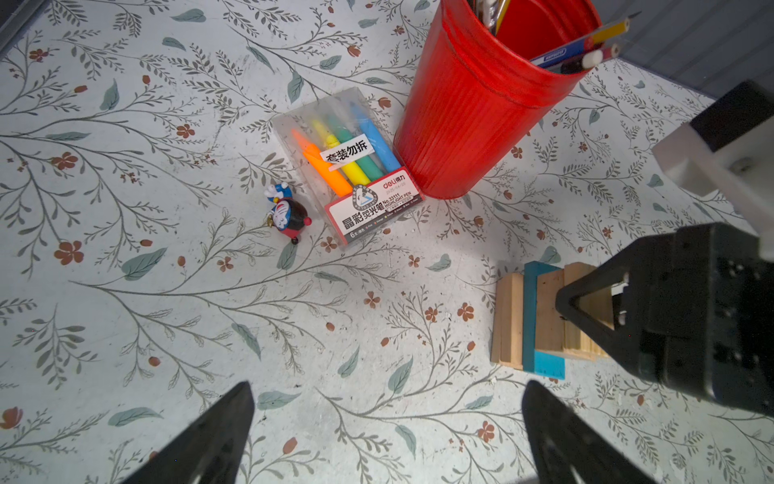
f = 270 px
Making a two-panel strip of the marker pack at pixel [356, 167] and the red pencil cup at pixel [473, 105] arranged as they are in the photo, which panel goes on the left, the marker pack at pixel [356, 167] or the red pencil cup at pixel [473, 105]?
the marker pack

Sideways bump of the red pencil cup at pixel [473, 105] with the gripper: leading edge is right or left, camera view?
right

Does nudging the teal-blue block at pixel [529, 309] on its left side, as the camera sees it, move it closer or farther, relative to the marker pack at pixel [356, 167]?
farther

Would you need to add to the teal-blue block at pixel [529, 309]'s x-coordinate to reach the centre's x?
no

